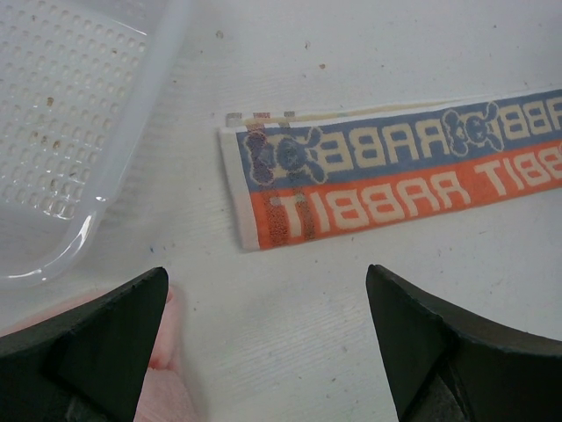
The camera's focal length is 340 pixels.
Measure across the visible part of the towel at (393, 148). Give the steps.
Actual size ≈ 12.2 cm
Opposite edges: (390, 108), (399, 221)
Size in pixels = √((399 - 390)² + (221 - 108)²) = 113 px
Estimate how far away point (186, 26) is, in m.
0.323
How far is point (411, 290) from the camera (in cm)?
11.0
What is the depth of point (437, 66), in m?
0.390
